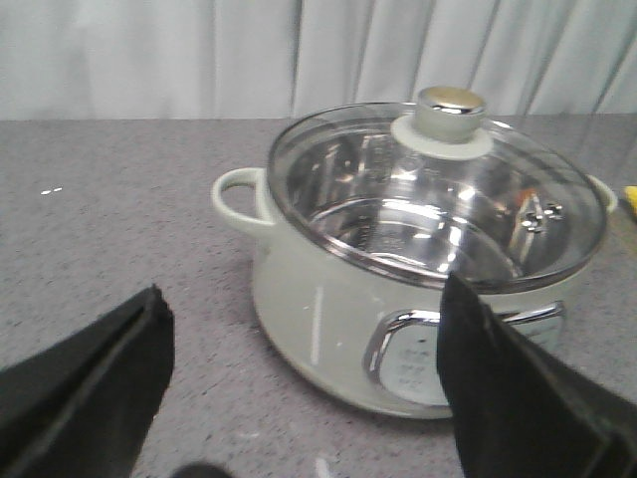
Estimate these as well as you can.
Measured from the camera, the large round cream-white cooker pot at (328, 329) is 301 millimetres away.
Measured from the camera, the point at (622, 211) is 601 millimetres away.
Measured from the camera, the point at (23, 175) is 548 millimetres away.
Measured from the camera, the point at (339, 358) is 306 millimetres away.
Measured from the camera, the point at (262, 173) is 364 millimetres away.
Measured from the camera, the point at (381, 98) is 759 millimetres away.
